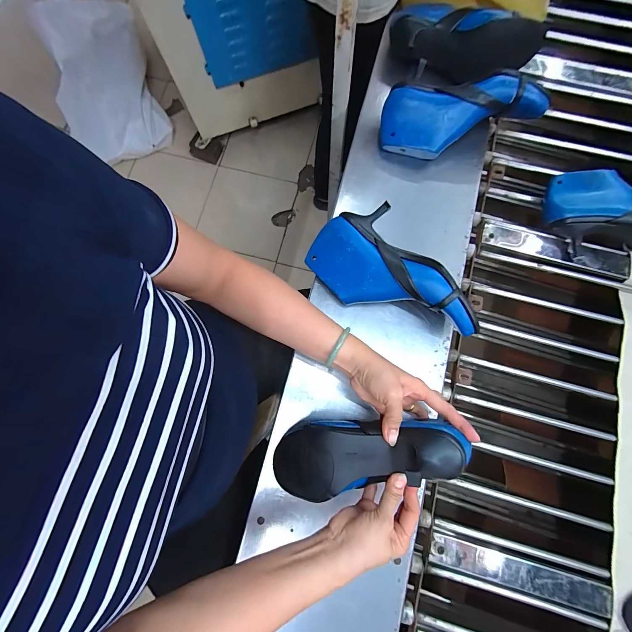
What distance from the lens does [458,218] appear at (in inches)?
20.55

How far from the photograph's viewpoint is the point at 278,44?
3.601ft

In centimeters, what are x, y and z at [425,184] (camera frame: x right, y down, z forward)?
(19.7, -23.6, 54.0)

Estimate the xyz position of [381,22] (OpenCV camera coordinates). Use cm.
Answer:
(13.3, -59.6, 60.9)

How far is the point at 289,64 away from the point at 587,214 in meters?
1.184

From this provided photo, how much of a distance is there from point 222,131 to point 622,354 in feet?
4.892

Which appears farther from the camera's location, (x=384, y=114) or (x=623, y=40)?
(x=623, y=40)

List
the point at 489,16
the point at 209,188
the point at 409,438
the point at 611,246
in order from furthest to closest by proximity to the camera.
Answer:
the point at 209,188, the point at 611,246, the point at 489,16, the point at 409,438

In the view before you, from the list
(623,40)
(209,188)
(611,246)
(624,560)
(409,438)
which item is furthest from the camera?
(209,188)

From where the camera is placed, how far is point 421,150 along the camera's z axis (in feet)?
1.718

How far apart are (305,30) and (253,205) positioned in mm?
646

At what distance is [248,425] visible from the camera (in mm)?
471

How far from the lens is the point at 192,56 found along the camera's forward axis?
102.1cm

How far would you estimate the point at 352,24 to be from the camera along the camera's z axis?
46.6 cm

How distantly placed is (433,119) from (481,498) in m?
0.812

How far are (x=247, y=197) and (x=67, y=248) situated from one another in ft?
4.418

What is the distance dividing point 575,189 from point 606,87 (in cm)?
33.6

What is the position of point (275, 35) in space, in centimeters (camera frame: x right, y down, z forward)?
(-14.5, -99.6, 106.5)

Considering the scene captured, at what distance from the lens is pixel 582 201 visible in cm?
52.0

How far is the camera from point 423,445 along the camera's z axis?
13.26 inches

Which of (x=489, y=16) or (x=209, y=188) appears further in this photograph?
(x=209, y=188)

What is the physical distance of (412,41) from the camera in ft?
1.828

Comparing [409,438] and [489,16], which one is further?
[489,16]
